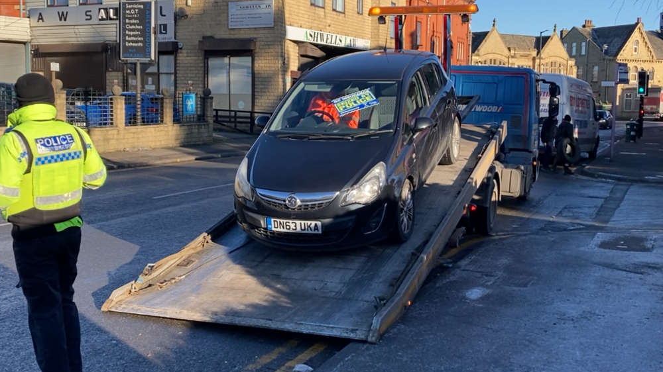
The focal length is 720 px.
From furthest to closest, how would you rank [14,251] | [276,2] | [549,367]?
[276,2]
[549,367]
[14,251]

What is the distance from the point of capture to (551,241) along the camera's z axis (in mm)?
9899

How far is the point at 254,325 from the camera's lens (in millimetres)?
5615

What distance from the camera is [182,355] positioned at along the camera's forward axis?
209 inches

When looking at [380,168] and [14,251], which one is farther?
[380,168]

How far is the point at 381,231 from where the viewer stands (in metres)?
6.77

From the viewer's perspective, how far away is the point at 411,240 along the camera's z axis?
7165mm

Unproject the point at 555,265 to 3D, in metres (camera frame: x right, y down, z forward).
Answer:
(2.57, 0.91, 8.40)

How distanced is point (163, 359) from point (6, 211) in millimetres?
1638

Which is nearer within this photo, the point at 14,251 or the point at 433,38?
the point at 14,251

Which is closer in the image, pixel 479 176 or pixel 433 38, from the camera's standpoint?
pixel 479 176

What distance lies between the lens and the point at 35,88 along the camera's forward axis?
14.2 ft

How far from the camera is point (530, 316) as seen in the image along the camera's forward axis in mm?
6308

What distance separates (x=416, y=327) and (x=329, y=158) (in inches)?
73.8

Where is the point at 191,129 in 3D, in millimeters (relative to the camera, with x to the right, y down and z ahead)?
(-5003, -2033, 25787)

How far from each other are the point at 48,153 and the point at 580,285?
5396 millimetres

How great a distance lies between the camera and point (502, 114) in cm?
1480

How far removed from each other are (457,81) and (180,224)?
7312 millimetres

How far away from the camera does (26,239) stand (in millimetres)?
4227

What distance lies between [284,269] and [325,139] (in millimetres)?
1444

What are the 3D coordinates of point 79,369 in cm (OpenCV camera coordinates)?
(-162, 118, 462)

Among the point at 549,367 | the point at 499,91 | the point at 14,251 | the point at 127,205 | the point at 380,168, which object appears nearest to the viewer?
the point at 14,251

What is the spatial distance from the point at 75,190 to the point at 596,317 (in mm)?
4451
